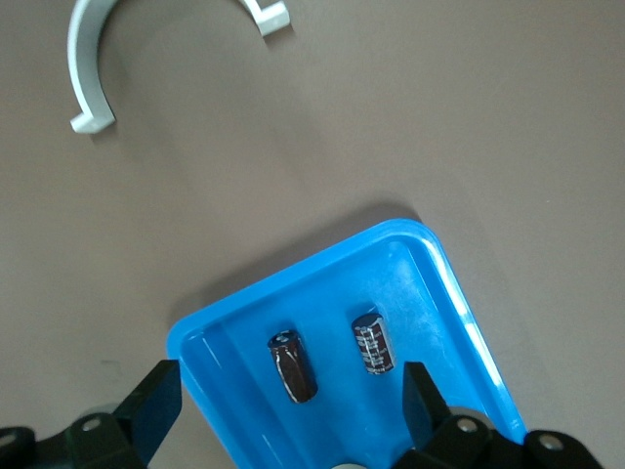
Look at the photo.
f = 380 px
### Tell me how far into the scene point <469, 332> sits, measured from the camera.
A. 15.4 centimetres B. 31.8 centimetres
B

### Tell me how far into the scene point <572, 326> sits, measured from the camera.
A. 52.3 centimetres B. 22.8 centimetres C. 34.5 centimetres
C

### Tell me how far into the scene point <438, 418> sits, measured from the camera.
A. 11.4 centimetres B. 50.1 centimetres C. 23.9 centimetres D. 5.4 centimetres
A

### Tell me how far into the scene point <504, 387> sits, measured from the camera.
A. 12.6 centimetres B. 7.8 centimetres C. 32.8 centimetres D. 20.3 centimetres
C

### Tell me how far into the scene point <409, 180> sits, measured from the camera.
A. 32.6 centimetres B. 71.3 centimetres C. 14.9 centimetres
A

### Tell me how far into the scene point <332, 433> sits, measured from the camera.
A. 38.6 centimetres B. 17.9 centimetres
A

